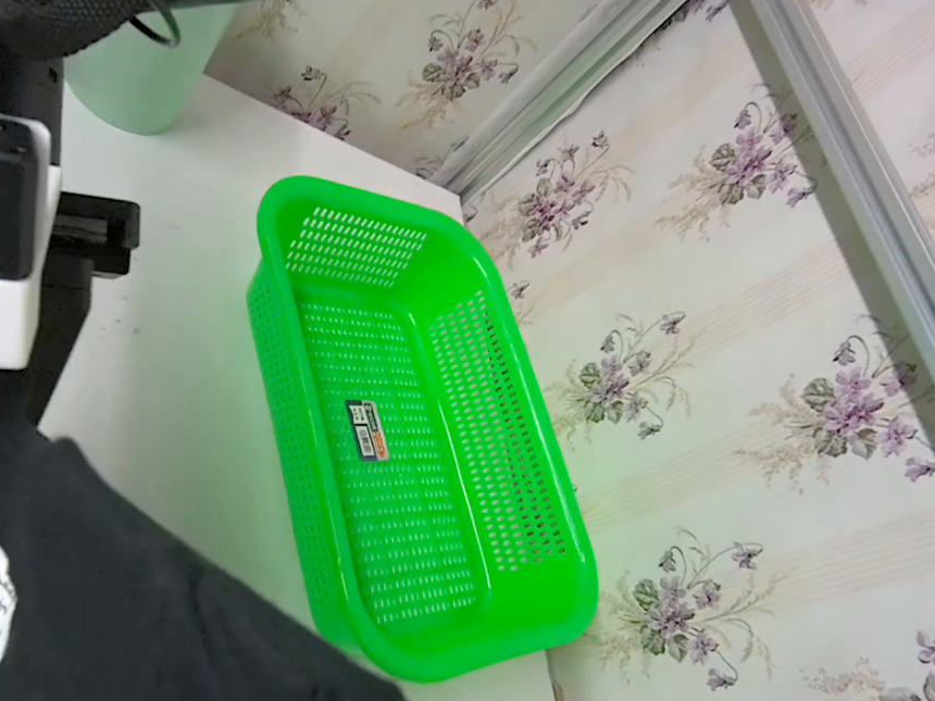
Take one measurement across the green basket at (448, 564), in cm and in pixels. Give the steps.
Physical size ~ 37.5 cm
Edge pixels: (336, 184), (477, 668)
Size in the image = sqrt((477 - 336)**2 + (668 - 184)**2) = 504 px
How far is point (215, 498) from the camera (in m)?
0.539
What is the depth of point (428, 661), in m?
0.479
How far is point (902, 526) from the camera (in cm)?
51.9
